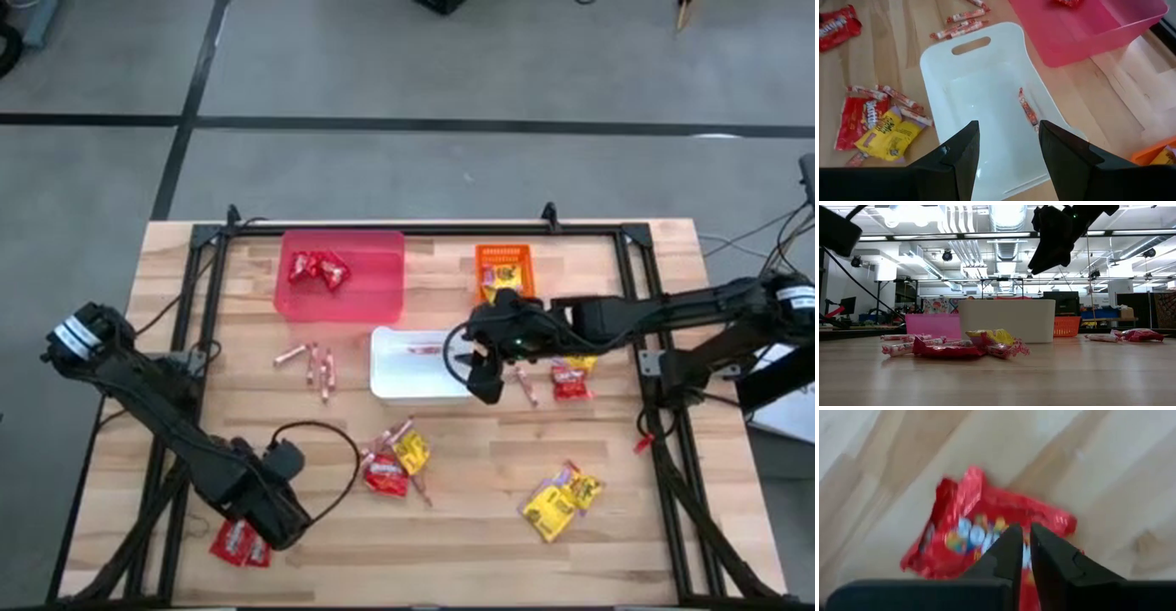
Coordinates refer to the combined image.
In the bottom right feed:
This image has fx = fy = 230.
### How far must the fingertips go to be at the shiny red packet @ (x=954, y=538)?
approximately 5.1 cm

